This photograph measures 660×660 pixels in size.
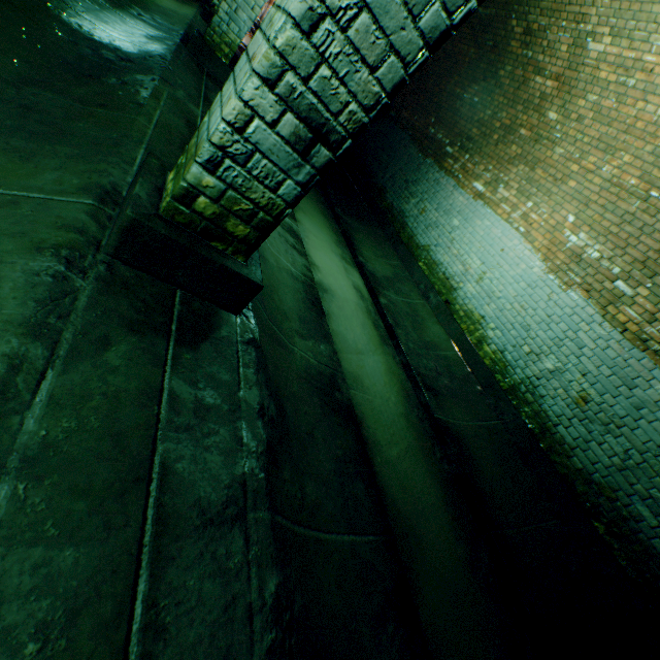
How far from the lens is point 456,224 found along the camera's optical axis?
6699mm

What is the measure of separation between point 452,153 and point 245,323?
771cm

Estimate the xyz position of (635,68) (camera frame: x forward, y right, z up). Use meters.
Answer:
(4.31, 3.99, 3.41)

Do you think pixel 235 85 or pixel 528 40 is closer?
pixel 235 85

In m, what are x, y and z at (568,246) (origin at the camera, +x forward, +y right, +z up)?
(4.99, 3.61, 1.25)

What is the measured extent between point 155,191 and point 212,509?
4.25ft

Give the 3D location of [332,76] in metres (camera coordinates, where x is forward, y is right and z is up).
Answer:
(1.14, 0.01, 0.88)

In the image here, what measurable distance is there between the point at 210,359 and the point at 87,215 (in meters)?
0.80

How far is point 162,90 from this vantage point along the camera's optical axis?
2.96 m

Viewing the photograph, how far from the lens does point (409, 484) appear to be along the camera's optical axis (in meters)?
2.85

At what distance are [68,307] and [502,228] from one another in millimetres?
6483

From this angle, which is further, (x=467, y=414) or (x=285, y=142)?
(x=467, y=414)

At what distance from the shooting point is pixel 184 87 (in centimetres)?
349

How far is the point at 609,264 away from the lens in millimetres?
4516

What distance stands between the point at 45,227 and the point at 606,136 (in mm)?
6653

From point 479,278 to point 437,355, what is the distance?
1.75 meters

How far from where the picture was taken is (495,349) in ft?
17.2

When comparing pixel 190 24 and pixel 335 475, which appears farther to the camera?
pixel 190 24

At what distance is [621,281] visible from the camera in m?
4.36

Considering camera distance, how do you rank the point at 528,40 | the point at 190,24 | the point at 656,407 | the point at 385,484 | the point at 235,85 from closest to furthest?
the point at 235,85
the point at 385,484
the point at 656,407
the point at 528,40
the point at 190,24

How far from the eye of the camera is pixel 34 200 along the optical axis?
137 centimetres

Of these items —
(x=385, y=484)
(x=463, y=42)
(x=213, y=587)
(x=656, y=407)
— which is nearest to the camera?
(x=213, y=587)

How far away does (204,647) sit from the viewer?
81 cm
